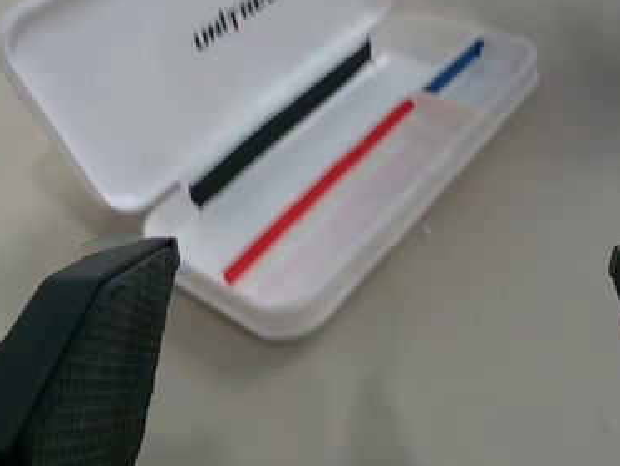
The case at pixel <270, 104> to the spot at pixel <27, 323>, how far? Use cm. Number only.
22.4
How far does the case at pixel <270, 104> lie from the point of view of this shot? Use cm. Number only.
28.5
What's the depth of the spot at pixel <27, 323> in this frame? Use cm. Number only.
7.1
How much farther from the viewer is the spot at pixel <167, 272> than the spot at pixel <97, 408>? Use cm. Number only.
3.1
Depth to the spot at pixel <456, 212>, please. Use cm. Number only.
24.0
Estimate the distance between the camera and the spot at pixel <102, 94>. Use cm. Number only.
23.8
Determine the distance from the spot at pixel <167, 272> to the spot at pixel <456, 212>. Use cm. Number only.
15.6
how far away is the spot at pixel <314, 310> from the camera in this shot
Use cm. Number only.
21.7
